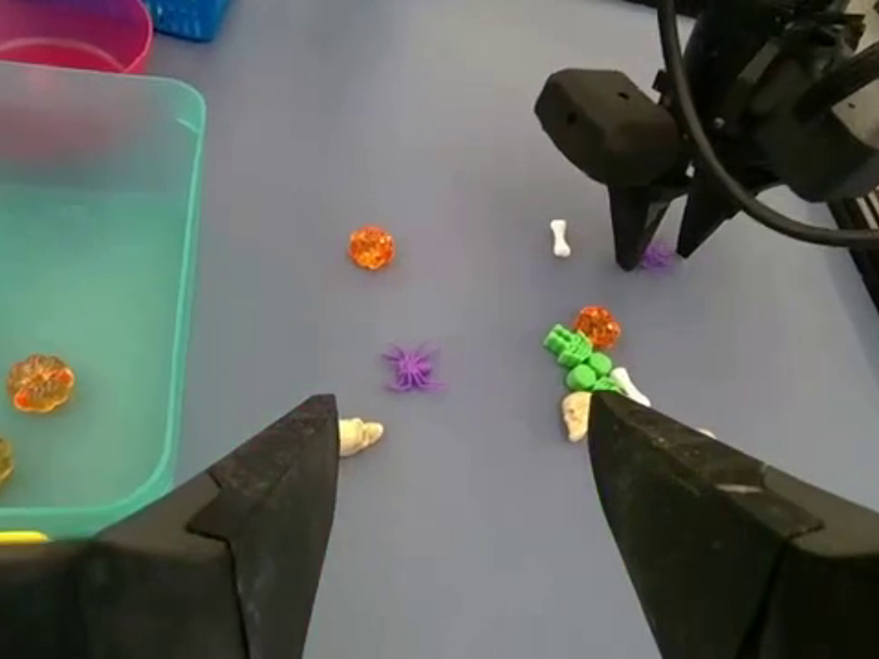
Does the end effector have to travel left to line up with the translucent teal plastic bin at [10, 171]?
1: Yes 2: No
1
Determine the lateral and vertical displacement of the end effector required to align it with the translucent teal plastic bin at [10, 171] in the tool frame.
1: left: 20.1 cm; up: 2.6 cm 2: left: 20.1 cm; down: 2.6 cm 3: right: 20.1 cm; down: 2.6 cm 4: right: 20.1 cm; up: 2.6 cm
1
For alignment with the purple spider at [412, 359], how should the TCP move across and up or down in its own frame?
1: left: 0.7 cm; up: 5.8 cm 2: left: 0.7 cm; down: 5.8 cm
2
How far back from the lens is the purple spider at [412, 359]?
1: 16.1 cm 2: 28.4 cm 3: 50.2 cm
2
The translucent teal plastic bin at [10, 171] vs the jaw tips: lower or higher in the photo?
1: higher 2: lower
1
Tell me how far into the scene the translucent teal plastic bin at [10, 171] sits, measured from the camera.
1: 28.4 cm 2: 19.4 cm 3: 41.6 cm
1
